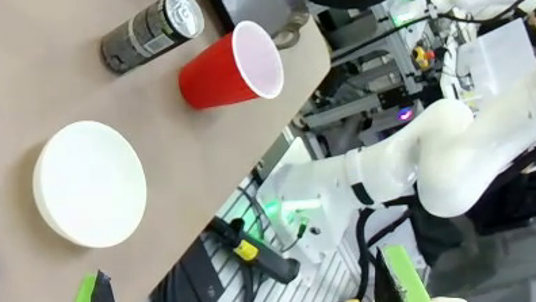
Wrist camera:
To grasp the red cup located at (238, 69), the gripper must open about 3.1 inches.
